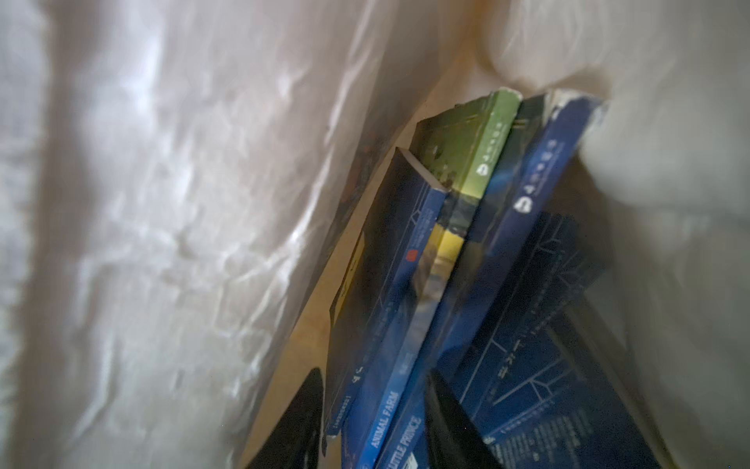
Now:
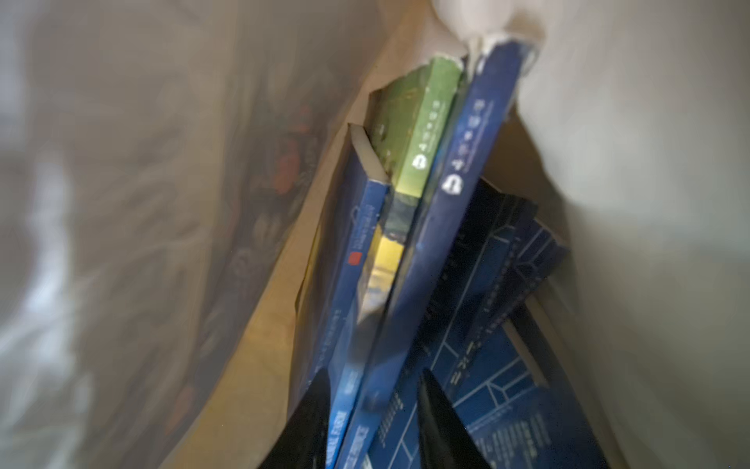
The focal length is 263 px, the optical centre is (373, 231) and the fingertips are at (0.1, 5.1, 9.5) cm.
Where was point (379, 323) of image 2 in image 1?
[437, 308]
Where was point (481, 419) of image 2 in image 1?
[524, 413]
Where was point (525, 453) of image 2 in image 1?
[568, 443]
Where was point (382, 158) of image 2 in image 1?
[437, 172]
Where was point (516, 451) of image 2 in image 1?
[558, 443]
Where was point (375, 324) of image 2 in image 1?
[433, 309]
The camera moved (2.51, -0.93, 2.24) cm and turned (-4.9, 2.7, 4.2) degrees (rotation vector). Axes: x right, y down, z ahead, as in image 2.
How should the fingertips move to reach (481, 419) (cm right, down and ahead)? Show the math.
In image 1: (524, 413)
Lens distortion: small
Without the rotation = (524, 413) rotated by (4.9, -2.7, -4.2) degrees = (512, 368)
Parallax in y = 368 − 419 = -51 px
Pixels from centre = 368 − 231 = 137 px
Depth = (focal length × move down − pixels from centre × move ahead) / parallax = (263 × (-0.93) − 137 × 2.24) / (-51) = (-244.59 − 306.88) / (-51) = -551.47 / (-51) = 10.8 cm
Right of the camera ≈ 4.5 cm
Down from the camera ≈ 7.2 cm
From the fingertips = (right, down, depth) − fingertips = (4.5, 7.2, 10.8) − (0.1, 5.1, 9.5) = (4.4, 2.1, 1.3) cm
Would closing now pinch that exact spot? no
